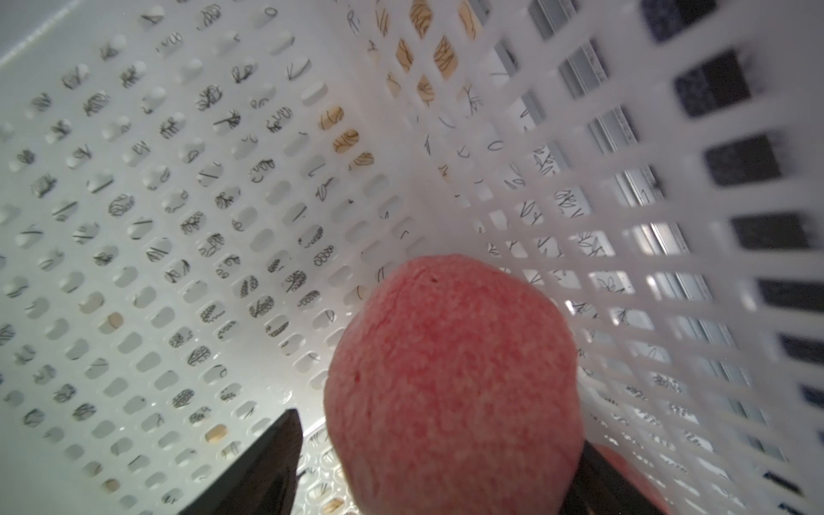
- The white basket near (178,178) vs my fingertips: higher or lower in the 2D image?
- higher
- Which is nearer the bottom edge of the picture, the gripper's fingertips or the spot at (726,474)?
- the spot at (726,474)
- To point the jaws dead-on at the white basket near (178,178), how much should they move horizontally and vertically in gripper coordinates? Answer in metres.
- left 0.090 m, then up 0.065 m
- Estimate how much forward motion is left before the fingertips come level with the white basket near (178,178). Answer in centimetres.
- 4.6 cm
